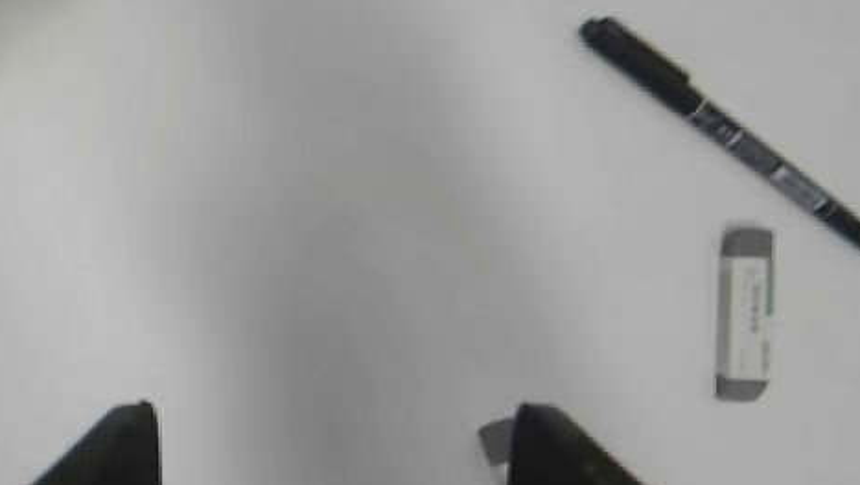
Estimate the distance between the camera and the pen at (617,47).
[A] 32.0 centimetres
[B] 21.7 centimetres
A
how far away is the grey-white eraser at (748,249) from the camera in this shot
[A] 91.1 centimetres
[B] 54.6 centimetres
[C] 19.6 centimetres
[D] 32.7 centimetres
D
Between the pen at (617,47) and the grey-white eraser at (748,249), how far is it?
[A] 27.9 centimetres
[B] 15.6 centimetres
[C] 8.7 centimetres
C
